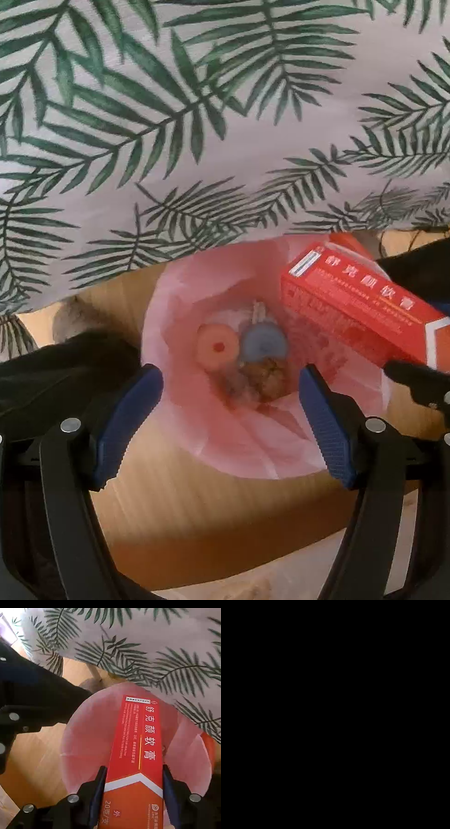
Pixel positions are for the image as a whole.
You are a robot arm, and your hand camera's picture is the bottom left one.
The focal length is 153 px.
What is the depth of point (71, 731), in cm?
29.7
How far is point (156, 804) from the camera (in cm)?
8.9
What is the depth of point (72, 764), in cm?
29.6
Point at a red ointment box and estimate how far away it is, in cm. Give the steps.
Pixel: (138, 746)
Edge pixels: (108, 764), (162, 770)
Span in pixels = √((162 - 108)² + (770 - 764)²) = 54 px
Physical span ≈ 3.9 cm
Depth = focal length × physical span / span in pixels = 153 × 3.9 / 54 = 11.0 cm
